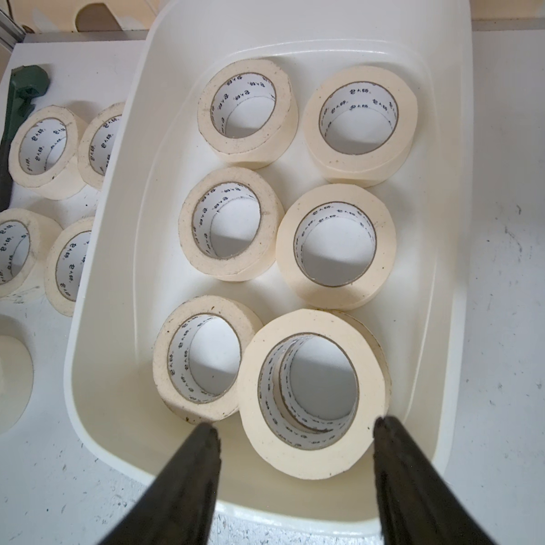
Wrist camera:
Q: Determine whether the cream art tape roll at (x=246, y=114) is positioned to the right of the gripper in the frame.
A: no
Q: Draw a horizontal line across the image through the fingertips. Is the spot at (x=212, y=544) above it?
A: no
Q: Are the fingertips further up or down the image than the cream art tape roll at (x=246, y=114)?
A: down
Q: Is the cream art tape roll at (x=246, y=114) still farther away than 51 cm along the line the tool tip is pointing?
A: no
